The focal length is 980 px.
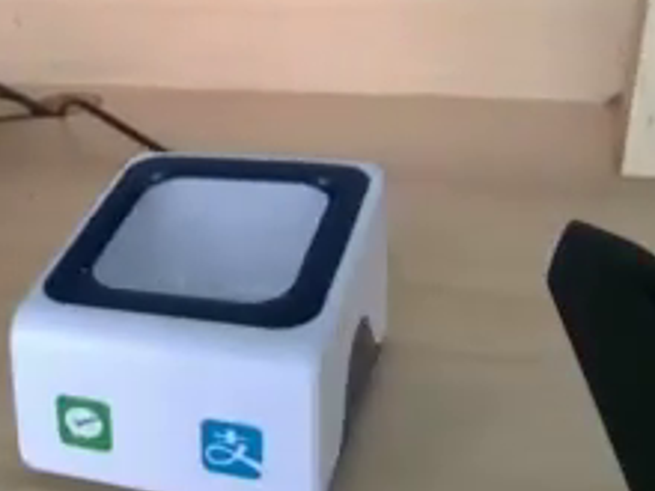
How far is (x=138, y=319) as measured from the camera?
0.28 meters

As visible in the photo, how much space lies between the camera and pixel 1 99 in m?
0.65

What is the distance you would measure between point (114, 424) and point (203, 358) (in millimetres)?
39

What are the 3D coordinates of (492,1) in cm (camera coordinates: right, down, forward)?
(8.8, -13.6, 58.9)

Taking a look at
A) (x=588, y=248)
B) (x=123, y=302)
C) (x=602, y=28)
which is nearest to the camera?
(x=588, y=248)

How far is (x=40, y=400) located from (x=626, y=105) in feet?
1.12

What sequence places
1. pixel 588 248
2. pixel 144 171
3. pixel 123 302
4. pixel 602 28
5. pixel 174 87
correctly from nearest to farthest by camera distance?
pixel 588 248 < pixel 123 302 < pixel 144 171 < pixel 602 28 < pixel 174 87

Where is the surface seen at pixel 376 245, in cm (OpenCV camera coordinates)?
(1.4, 0.0, 34.0)

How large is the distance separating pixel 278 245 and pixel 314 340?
0.176 feet

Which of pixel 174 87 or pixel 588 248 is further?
pixel 174 87

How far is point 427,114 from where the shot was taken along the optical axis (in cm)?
59.2

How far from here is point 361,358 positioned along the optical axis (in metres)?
0.33

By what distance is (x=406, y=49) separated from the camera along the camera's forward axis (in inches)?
24.17

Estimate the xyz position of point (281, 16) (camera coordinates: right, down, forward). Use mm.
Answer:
(-32, -142, 623)

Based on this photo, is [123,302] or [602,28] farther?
[602,28]

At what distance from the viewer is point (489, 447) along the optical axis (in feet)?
1.07

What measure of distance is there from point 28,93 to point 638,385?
0.62m

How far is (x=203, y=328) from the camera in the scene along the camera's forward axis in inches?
10.92

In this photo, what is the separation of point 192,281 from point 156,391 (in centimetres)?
4.0

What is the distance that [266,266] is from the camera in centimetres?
30.5

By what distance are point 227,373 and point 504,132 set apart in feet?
1.08

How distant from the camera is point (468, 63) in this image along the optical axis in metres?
0.61
